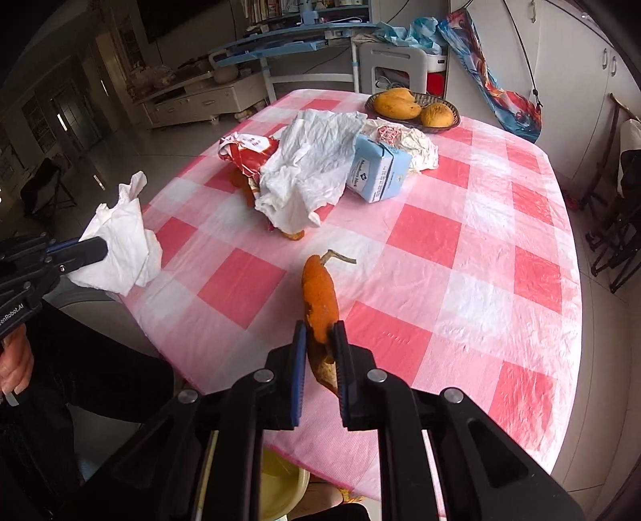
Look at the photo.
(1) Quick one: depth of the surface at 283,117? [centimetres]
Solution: Roughly 34.3 centimetres.
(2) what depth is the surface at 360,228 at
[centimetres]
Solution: I'd estimate 19.7 centimetres.
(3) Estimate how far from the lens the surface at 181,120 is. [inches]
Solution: 59.2 inches, roughly.
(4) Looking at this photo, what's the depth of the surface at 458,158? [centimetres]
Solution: I'd say 24.0 centimetres.
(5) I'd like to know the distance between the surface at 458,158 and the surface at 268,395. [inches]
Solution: About 12.0 inches, straight-line.
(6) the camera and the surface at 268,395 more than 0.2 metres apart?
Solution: no
